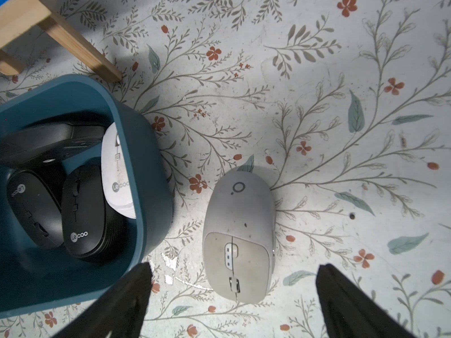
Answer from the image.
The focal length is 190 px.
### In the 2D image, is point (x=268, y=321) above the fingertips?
No

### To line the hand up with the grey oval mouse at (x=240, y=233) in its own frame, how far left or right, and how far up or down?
Right 0.2 centimeters, down 2.3 centimeters

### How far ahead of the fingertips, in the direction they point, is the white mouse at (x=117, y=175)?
~9.2 centimeters

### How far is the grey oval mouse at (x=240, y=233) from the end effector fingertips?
~5.4 centimeters

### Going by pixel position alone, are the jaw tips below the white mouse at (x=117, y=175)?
Yes

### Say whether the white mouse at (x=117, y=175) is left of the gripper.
Yes

